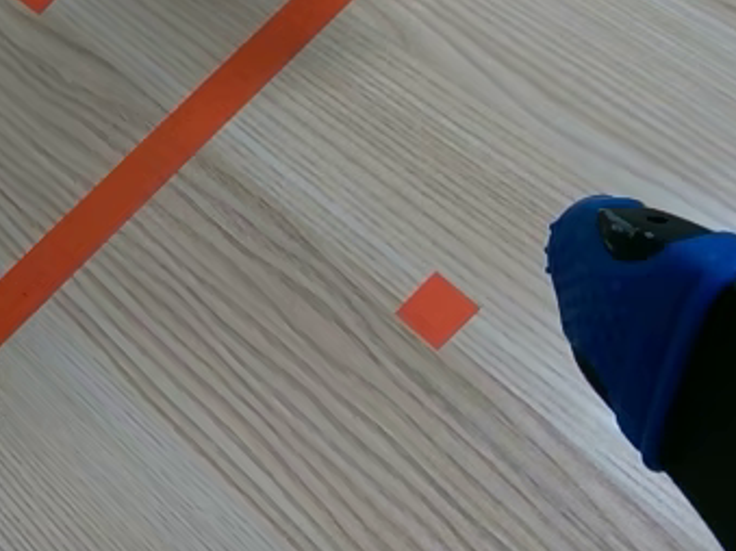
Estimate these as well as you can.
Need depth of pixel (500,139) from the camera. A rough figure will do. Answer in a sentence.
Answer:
I'd say 0.31 m.
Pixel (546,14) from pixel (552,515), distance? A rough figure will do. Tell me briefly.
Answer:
Close to 0.18 m.
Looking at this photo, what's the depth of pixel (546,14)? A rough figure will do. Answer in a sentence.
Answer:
I'd estimate 0.33 m.
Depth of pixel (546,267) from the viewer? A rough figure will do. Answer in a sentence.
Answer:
It's about 0.29 m away.
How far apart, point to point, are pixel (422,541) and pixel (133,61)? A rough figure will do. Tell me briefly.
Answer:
About 0.21 m apart.
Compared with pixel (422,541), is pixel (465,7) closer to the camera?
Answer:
No.
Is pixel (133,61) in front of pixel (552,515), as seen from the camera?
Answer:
No.
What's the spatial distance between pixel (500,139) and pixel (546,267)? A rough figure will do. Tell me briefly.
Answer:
Looks like 0.05 m.
